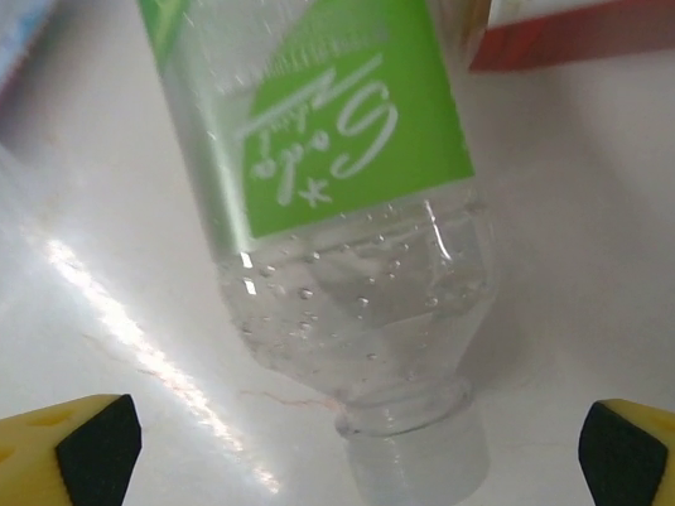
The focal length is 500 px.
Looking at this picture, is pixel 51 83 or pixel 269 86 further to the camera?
pixel 51 83

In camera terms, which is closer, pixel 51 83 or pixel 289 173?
pixel 289 173

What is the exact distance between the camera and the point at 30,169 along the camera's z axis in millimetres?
157

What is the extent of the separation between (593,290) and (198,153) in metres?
0.11

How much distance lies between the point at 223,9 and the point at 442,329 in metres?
0.07

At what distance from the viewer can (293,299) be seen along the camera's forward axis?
0.303 feet

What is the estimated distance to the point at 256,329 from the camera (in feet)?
0.31

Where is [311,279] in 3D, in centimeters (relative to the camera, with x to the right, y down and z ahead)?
(-0.5, 0.5, 9.1)

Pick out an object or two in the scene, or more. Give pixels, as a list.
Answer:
- clear green-labelled plastic bottle (329,167)

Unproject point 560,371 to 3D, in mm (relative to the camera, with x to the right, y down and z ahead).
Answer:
(64, 34, 139)

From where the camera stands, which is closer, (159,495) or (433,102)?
(433,102)

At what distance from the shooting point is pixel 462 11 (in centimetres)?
9.7

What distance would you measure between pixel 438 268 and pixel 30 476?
0.07 m

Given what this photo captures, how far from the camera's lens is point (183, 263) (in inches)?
6.01

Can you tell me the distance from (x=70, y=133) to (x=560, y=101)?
0.480ft

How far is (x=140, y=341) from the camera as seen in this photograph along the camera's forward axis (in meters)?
0.16

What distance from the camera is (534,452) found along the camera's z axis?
0.14 meters

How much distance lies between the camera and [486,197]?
0.454 ft
